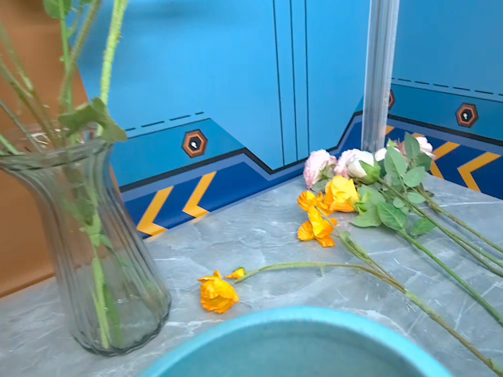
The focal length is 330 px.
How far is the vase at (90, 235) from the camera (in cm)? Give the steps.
Real span: about 21.0 cm
Opposite edges: (48, 149), (143, 344)
Apparent span = sqrt((143 - 48)^2 + (344 - 149)^2) = 217 px
Distance from the camera = focal length * real span / apparent span = 330 * 21.0 / 217 = 31.9 cm
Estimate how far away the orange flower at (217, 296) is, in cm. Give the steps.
Real span: about 5.1 cm
Opposite edges: (201, 277), (228, 309)
Apparent span = sqrt((228 - 201)^2 + (309 - 277)^2) = 42 px
Distance from the camera = focal length * real span / apparent span = 330 * 5.1 / 42 = 40.1 cm
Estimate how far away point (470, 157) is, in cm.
69.2
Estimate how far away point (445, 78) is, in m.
0.68
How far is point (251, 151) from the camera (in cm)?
65.3
